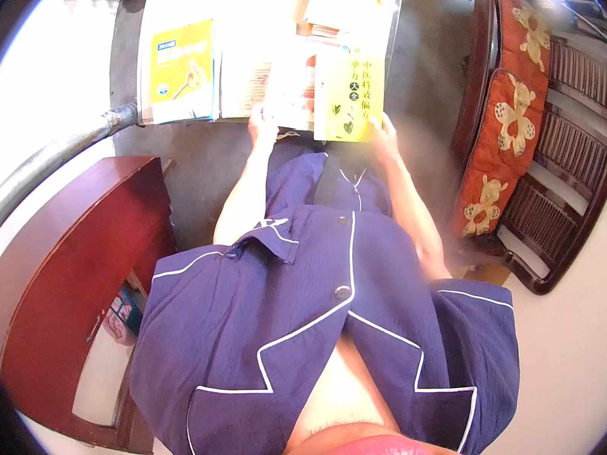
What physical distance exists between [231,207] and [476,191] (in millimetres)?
1182

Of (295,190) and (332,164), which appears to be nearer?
(295,190)

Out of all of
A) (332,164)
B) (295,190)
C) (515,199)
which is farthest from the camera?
(515,199)

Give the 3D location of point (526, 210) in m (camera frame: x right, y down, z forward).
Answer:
(1.278, -0.091, 0.874)

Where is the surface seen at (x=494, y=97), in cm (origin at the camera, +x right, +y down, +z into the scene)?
(84.1, -58.3, 64.6)

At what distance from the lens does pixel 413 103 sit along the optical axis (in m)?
1.026

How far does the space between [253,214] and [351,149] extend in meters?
0.408

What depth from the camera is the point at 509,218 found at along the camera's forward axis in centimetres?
97.3

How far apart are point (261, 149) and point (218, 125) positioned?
0.970m

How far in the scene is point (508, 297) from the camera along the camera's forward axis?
8.49 inches

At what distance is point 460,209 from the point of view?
103.7 cm

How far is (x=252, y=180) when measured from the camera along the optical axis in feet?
1.507

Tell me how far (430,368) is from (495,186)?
1.258 metres

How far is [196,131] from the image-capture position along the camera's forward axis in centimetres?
121.8

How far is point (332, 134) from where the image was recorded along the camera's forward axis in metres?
0.553

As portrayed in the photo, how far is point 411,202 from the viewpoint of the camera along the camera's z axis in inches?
16.38

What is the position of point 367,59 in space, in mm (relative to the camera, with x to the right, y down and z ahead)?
(154, -424, 459)

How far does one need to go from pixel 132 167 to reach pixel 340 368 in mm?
1485

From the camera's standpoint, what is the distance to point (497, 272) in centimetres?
110.0

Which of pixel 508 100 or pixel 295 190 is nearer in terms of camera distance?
pixel 295 190

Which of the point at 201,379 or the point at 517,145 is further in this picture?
the point at 517,145

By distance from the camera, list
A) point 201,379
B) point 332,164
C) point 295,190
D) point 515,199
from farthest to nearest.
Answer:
point 515,199 → point 332,164 → point 295,190 → point 201,379

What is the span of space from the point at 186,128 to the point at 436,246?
1.406 metres
